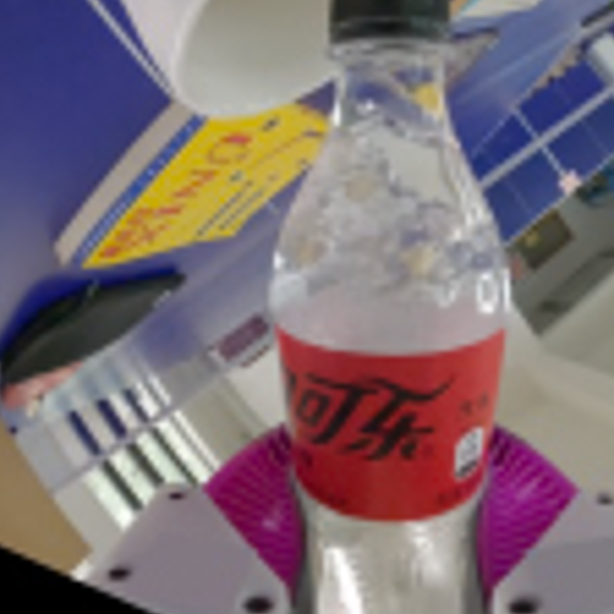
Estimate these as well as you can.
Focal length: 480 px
Q: Tell me the distance from the camera to point (589, 139). Report lengths in metres. No need to be exact.
A: 5.7
Q: What depth does the camera see point (90, 485) at? Report lengths in metres. No need to be exact.
A: 3.7
Q: Can you tell me whether point (178, 353) or point (539, 402) is closer to the camera?
A: point (178, 353)
Q: Which is the closer of the two, point (227, 309) or point (79, 265)?
A: point (79, 265)
Q: Checking: how far is point (123, 397) from my camera right now? Report lengths in metres. No need to be exact.
A: 5.1
Q: Any idea how far point (79, 265) is from point (90, 485)? Report lengths in metres. No need to be exact.
A: 4.1
Q: What distance separates point (178, 353) from point (227, 309)? Report lengths in metres. No need to be exact.
A: 0.3
